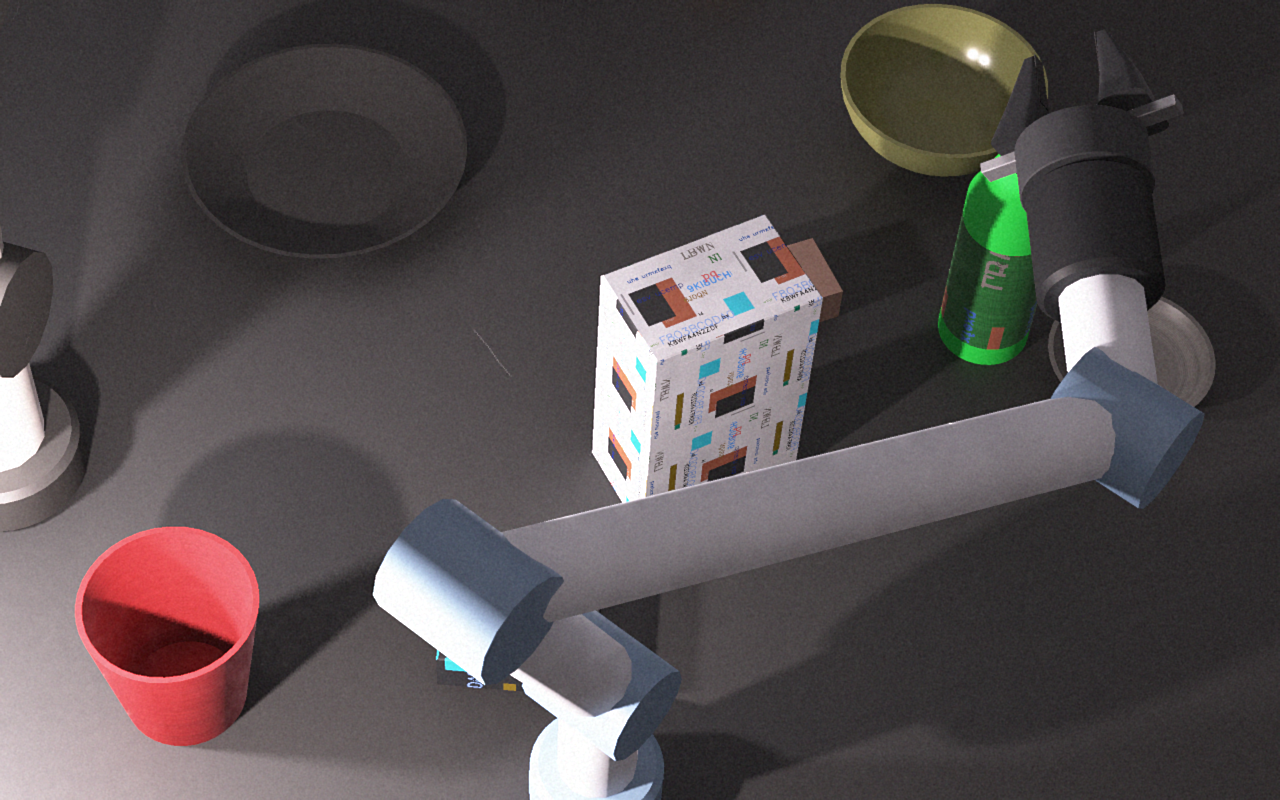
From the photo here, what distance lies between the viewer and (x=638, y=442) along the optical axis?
1.350 metres

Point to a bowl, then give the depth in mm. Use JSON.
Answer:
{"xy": [932, 85], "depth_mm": 1605}

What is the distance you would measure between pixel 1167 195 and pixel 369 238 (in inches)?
19.42

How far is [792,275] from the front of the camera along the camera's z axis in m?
1.310

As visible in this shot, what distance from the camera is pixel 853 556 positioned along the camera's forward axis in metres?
1.405

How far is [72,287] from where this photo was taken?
149.0cm

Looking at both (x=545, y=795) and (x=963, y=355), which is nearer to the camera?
(x=545, y=795)

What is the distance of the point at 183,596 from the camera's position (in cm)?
132.4

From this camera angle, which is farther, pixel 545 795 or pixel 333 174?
pixel 333 174

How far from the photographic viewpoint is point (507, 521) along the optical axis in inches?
55.44

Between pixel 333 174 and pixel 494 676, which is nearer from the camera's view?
pixel 494 676

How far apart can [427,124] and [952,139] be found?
1.074 feet

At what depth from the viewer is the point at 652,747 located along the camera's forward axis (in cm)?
129.1

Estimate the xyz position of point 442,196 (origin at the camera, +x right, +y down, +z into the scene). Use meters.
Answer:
(-0.118, -0.122, 1.513)

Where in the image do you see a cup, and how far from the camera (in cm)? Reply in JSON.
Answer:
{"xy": [172, 630], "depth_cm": 134.2}

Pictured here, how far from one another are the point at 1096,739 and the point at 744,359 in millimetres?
278

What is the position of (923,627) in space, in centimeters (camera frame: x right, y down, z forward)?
(15.5, 12.4, 138.0)

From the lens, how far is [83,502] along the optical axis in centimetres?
140.4

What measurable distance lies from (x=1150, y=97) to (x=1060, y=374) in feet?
0.930
